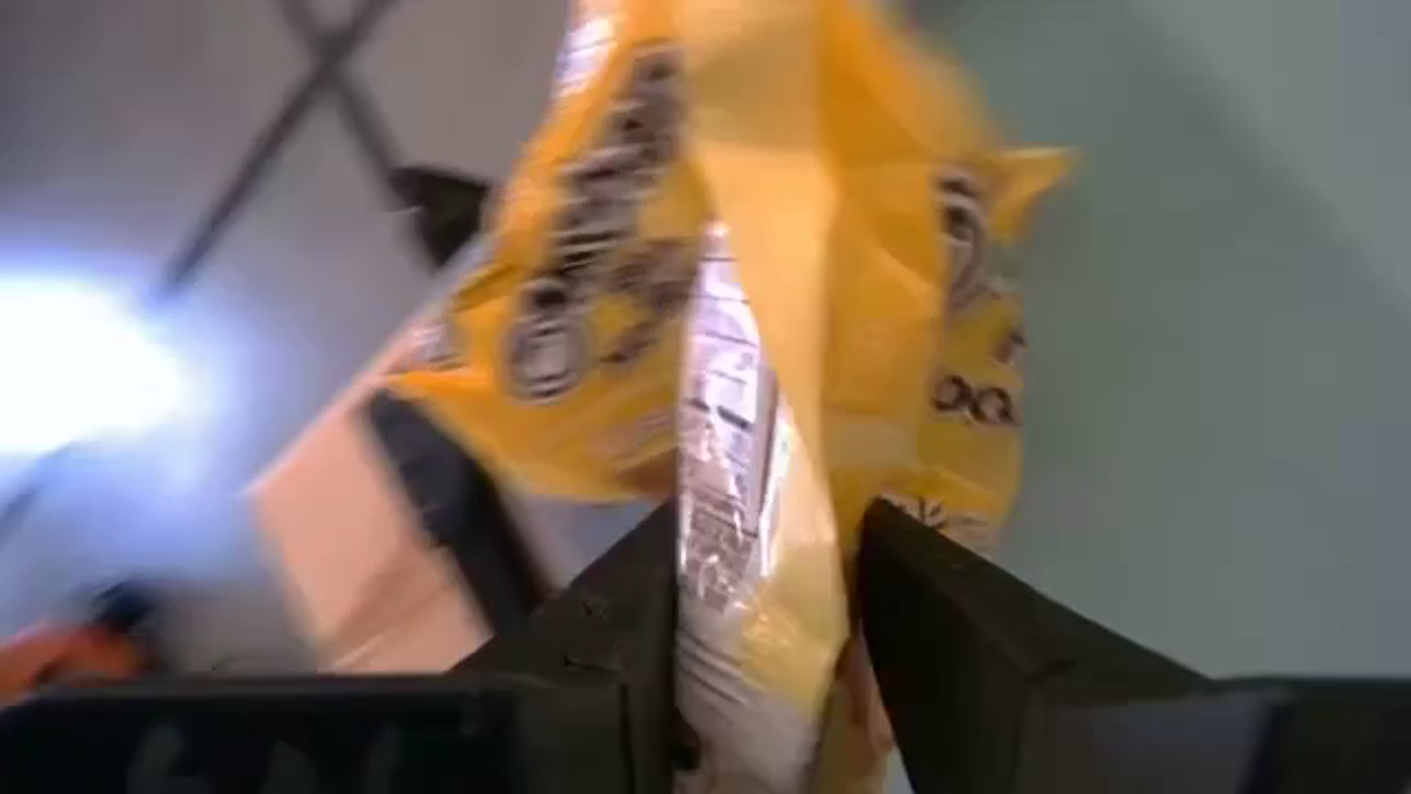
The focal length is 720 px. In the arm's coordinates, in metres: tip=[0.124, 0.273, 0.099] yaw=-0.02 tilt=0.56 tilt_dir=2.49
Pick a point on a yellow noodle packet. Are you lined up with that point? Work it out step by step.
Yellow noodle packet: at (750, 331)
Going straight down, the gripper lands at: (912, 462)
Error right in the image ≈ 0.005 m (measured parallel to the ground, though from here the point appears left of the landing spot)
Error up in the image ≈ 0.028 m
Image right, in the arm's axes = (cos(yaw), sin(yaw)) = (cos(-0.02), sin(-0.02)) = (1.000, -0.020)
Image up, in the arm's axes = (-sin(yaw), cos(yaw)) = (0.020, 1.000)
Move = error right · image right + error up · image up = 0.005 · (1.000, -0.020) + 0.028 · (0.020, 1.000) = (0.006, 0.028) m
Goal = tip + move = (0.124, 0.273) + (0.006, 0.028) = (0.130, 0.301) m
Length of the move = √(0.006² + 0.028²) = 0.029 m
Lined up (within 0.02 m)? 0.029 ≥ 0.02, so no
